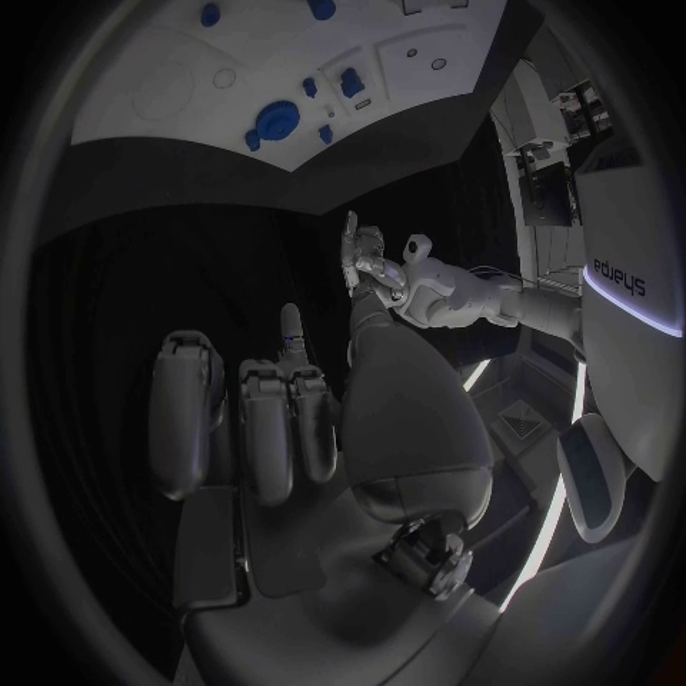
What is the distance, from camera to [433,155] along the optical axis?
44.4 cm

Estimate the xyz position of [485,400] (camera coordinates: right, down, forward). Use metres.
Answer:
(2.194, 0.703, 2.328)

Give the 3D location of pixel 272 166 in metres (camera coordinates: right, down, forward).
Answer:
(-0.131, -0.278, 0.304)

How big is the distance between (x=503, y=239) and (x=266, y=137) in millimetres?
1501

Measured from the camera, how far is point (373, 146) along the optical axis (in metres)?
0.353

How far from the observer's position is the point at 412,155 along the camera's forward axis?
1.415 feet

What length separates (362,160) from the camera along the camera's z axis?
0.414m

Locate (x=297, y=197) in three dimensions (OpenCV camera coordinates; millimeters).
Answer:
(-122, -347, 506)

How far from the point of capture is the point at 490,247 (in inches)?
40.44

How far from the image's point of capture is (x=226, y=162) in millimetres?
226

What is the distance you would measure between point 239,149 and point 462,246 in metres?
1.362

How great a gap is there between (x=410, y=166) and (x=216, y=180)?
1.905ft

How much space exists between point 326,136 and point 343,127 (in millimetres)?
45

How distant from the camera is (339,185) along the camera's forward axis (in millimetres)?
531

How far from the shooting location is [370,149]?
0.363 meters

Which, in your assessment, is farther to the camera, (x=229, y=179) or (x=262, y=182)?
(x=262, y=182)

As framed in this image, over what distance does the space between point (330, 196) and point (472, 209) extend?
1.096m

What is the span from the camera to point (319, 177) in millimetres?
433

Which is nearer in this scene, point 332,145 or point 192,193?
point 192,193

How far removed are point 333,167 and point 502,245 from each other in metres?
1.296
